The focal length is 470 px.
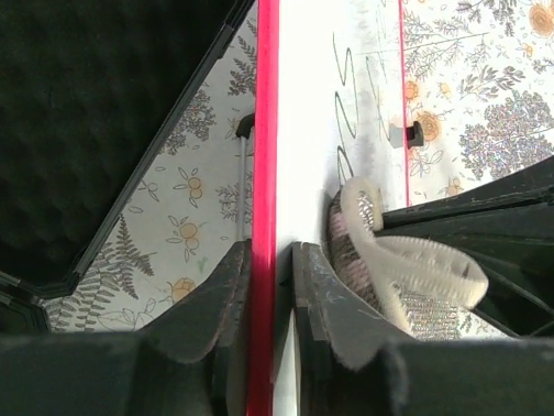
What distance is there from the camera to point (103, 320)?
325mm

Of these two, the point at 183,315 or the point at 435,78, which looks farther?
the point at 435,78

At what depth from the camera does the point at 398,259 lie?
0.16 metres

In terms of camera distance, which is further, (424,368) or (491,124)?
(491,124)

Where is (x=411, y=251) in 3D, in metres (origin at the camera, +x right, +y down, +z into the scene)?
(0.047, 0.015, 0.166)

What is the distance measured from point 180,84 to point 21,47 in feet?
0.26

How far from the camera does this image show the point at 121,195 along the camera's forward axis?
248 mm

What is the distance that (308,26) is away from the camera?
6.72 inches

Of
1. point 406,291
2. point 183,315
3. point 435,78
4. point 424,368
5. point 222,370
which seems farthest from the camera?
point 435,78

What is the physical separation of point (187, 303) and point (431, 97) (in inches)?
16.85

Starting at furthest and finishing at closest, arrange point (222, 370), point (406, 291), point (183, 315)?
point (406, 291) → point (183, 315) → point (222, 370)

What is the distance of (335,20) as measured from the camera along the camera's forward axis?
0.679 feet

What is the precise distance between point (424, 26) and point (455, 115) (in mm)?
96

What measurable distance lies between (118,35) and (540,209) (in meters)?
0.20

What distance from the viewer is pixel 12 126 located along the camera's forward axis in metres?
0.24

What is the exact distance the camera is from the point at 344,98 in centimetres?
21.5

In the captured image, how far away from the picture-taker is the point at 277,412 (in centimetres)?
11.2

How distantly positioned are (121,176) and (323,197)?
12.5cm

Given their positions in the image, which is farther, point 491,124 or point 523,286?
point 491,124

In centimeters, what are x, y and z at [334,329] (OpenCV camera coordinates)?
(1.0, 2.1, 8.1)

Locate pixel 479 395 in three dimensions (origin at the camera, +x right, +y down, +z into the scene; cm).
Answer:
(1.4, 1.3, 3.1)

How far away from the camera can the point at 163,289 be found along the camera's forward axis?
1.125 ft

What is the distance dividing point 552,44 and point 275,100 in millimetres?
553
